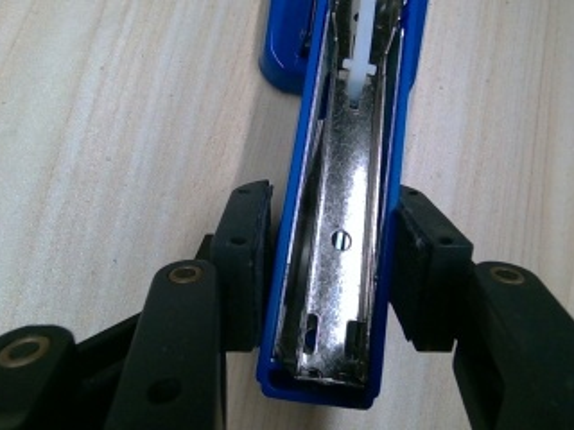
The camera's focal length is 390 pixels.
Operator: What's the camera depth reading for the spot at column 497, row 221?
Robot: 12.6 centimetres
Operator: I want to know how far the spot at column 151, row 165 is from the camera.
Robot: 11.5 centimetres
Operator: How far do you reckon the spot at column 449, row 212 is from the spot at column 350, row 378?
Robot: 6.9 centimetres
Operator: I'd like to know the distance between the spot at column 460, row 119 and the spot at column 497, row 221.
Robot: 3.7 centimetres
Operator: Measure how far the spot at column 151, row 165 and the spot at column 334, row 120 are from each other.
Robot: 5.9 centimetres
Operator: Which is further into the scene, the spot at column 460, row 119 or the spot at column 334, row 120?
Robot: the spot at column 460, row 119
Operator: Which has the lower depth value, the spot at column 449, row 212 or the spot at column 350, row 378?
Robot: the spot at column 350, row 378
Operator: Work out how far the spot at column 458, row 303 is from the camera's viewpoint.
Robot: 7.4 centimetres
